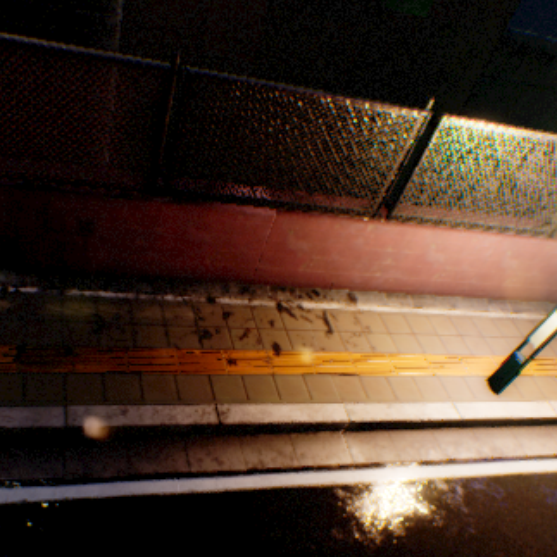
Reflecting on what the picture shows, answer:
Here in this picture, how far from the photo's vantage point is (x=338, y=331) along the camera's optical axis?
6559 mm

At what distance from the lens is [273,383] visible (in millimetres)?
5581

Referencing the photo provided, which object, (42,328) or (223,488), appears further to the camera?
(42,328)

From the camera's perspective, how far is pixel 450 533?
5.10 m

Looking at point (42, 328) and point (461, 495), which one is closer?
point (42, 328)

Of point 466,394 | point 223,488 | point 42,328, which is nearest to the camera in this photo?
point 223,488

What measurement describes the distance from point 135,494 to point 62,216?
277cm

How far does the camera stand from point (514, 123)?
77.3 ft

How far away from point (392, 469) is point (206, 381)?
6.84 ft

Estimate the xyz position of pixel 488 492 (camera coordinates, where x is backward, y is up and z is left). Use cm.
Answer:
(-566, -221, -217)

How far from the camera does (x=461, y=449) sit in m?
6.00

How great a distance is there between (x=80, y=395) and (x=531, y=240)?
19.1ft

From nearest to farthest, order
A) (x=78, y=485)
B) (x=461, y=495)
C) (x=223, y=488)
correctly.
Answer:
(x=78, y=485)
(x=223, y=488)
(x=461, y=495)

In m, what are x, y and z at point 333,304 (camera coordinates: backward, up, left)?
(-6.94, -0.34, -0.66)

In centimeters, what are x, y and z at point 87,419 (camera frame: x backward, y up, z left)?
(-452, -121, 166)

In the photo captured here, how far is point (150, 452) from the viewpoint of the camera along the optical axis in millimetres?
4697

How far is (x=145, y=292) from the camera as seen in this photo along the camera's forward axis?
6.02 meters

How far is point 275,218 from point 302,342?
1374 mm

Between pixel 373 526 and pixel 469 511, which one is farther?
pixel 469 511

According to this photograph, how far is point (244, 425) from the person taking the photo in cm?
508

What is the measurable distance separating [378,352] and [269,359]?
1.40m

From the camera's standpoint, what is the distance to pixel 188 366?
17.7ft

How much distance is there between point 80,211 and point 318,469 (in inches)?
134
